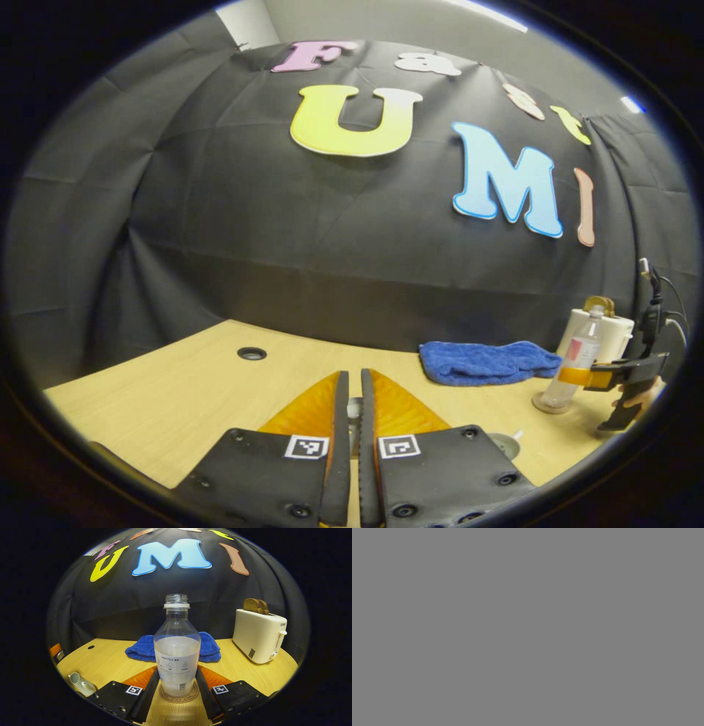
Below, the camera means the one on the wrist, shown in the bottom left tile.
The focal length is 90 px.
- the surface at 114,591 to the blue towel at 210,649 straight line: 0.49 m
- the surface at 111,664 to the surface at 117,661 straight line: 0.03 m
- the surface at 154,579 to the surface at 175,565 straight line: 0.11 m
